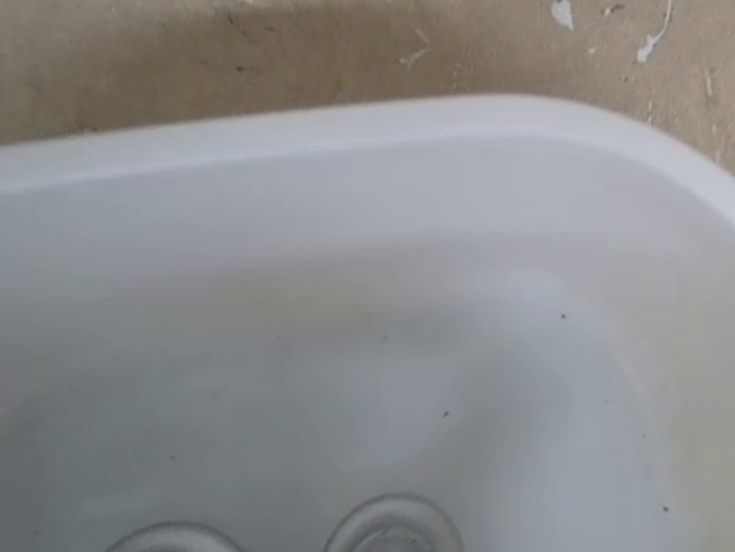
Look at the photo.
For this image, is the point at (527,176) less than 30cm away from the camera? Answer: Yep
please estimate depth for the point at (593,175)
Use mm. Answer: That's 105mm.
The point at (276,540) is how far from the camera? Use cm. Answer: The depth is 15.6cm.
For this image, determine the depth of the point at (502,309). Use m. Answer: Around 0.156m.
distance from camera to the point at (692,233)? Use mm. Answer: Estimated at 103mm.
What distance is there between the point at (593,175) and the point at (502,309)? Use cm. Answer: About 5.5cm.
